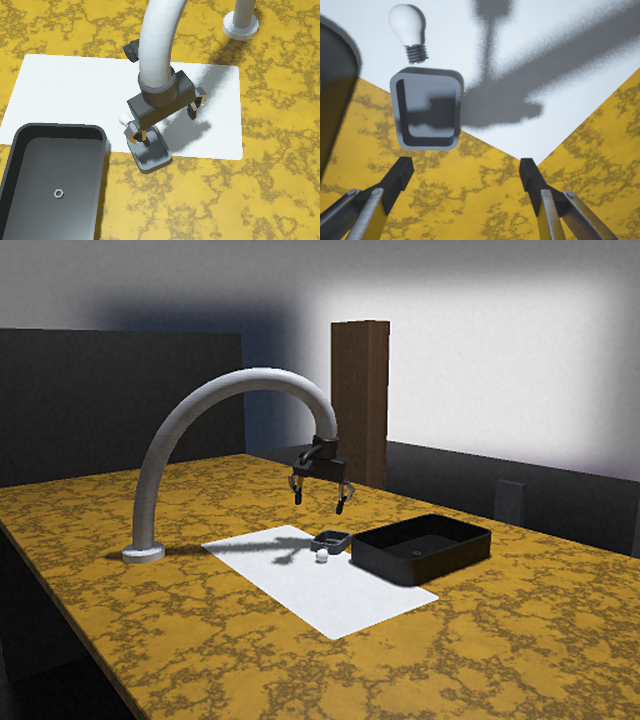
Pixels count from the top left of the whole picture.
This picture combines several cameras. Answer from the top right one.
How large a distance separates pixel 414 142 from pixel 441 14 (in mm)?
145

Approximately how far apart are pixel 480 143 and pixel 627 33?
0.728ft

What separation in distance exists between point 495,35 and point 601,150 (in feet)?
0.848

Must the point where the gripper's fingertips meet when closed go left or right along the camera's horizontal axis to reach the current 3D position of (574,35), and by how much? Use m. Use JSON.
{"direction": "right", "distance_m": 0.117}

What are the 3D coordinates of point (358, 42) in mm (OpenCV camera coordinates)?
(-118, -76, 161)

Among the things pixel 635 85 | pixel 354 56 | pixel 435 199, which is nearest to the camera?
pixel 354 56

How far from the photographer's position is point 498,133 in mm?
234

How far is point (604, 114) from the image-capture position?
244 millimetres

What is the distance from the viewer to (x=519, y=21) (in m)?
0.171

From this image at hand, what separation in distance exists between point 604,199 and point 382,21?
488 millimetres

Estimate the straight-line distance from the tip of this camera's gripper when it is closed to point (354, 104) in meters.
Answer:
0.150

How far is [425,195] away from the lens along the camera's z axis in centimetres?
27.5

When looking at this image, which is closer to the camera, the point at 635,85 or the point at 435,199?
the point at 635,85

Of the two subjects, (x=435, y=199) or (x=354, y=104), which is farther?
(x=435, y=199)

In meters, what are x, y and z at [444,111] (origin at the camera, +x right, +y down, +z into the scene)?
(-0.044, -0.010, 0.204)

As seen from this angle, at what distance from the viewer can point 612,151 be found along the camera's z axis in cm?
28.5

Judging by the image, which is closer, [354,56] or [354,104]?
[354,56]

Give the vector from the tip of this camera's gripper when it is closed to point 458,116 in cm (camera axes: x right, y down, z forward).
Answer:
(-1.2, -4.3, 4.5)

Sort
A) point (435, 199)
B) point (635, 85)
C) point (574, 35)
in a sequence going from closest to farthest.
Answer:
point (574, 35), point (635, 85), point (435, 199)

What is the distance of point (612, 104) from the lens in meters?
0.238

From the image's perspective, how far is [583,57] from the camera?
198 millimetres

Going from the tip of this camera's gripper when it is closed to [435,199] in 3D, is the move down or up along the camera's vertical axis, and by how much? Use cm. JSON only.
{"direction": "down", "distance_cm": 9.7}

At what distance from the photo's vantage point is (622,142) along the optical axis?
0.909ft

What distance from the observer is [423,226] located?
0.313m

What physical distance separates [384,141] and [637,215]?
58.7 cm

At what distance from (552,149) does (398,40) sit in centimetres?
25.4

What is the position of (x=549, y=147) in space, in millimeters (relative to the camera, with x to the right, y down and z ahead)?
(109, 43, 260)
